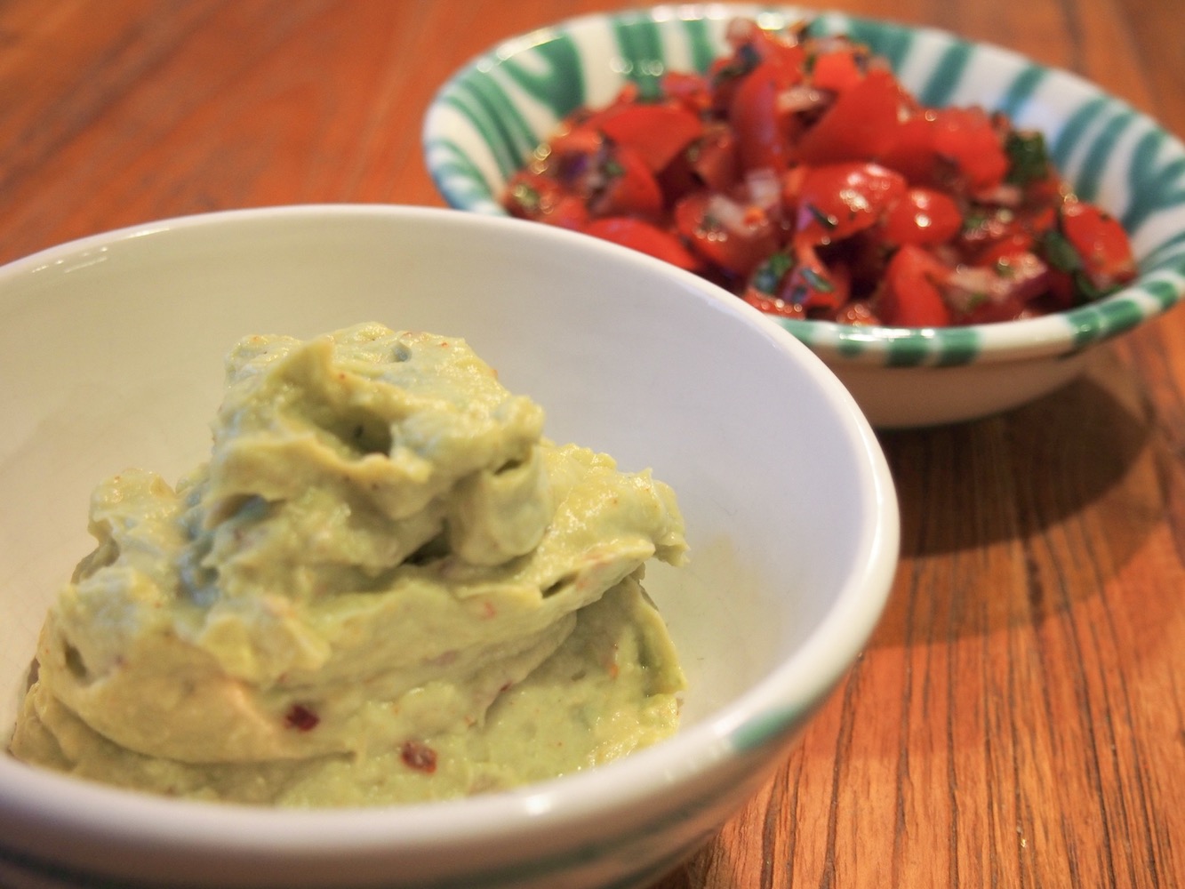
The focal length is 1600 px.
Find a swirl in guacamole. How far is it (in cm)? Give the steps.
Location: (362, 594)
Endpoints: (39, 646), (684, 542)
Apparent span = √((684 - 39)² + (646 - 542)²) = 653 px
True span ≈ 7.5 cm
Distance from the camera = focal length × true span / apparent span = 1600 × 7.5 / 653 = 18.4 cm
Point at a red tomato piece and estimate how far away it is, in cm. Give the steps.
Location: (949, 151)
Endpoints: (888, 146), (1007, 156)
Apparent span = √((1007 - 888)² + (156 - 146)²) = 119 px
True span ≈ 2.2 cm
Distance from the camera = focal length × true span / apparent span = 1600 × 2.2 / 119 = 29.6 cm
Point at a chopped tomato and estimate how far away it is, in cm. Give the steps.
Location: (825, 190)
Endpoints: (540, 148), (1128, 247)
Apparent span = √((1128 - 540)² + (247 - 148)²) = 596 px
True span ≈ 10.5 cm
Distance from the camera = focal length × true span / apparent span = 1600 × 10.5 / 596 = 28.2 cm
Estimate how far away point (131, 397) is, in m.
0.213
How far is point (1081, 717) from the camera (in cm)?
22.3
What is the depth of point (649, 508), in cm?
19.5
